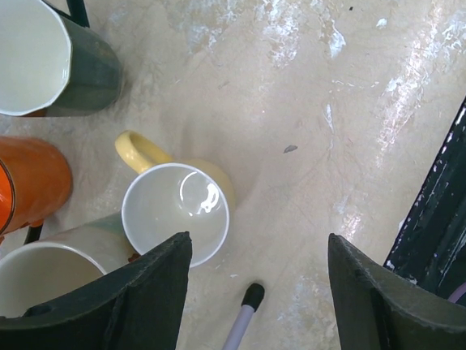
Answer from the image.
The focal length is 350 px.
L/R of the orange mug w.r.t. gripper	left
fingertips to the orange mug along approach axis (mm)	120
